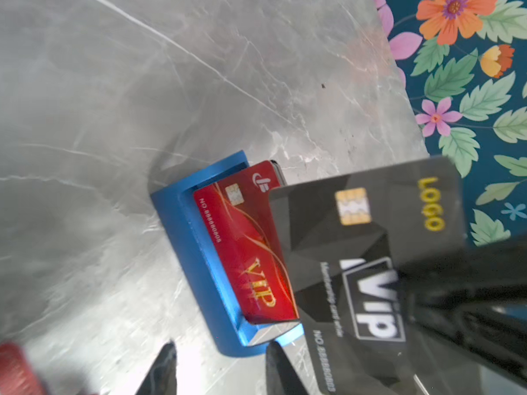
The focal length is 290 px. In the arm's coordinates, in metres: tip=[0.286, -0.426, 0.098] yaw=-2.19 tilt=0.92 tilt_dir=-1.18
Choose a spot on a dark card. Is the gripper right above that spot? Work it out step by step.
Dark card: at (364, 236)
Where the gripper would land: (145, 323)
Gap right in the picture ≈ 0.029 m
Gap up in the picture ≈ 0.034 m
Picture right, in the arm's axes = (cos(yaw), sin(yaw)) = (cos(-2.19), sin(-2.19)) = (-0.580, -0.814)
Picture up, in the arm's axes = (-sin(yaw), cos(yaw)) = (0.814, -0.580)
Move = gap right · picture right + gap up · picture up = 0.029 · (-0.580, -0.814) + 0.034 · (0.814, -0.580) = (0.011, -0.043) m
New position = tip + move = (0.286, -0.426) + (0.011, -0.043) = (0.297, -0.469) m
Distance to move = √(0.011² + (-0.043)²) = 0.044 m
Lined up (within 0.02 m)? 0.044 ≥ 0.02, so no
